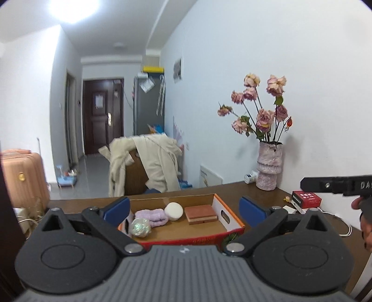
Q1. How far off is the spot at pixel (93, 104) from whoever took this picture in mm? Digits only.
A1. 4082

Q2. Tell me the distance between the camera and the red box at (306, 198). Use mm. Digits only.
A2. 551

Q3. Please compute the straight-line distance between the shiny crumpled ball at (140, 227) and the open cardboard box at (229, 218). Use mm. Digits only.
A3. 266

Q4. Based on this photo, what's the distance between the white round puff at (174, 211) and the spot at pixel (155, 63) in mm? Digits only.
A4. 3658

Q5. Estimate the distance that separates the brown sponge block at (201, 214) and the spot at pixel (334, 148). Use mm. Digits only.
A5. 593

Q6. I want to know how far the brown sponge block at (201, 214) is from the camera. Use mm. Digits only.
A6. 550

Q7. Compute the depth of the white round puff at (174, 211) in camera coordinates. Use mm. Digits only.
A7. 549

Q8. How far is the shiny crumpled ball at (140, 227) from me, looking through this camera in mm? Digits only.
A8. 443

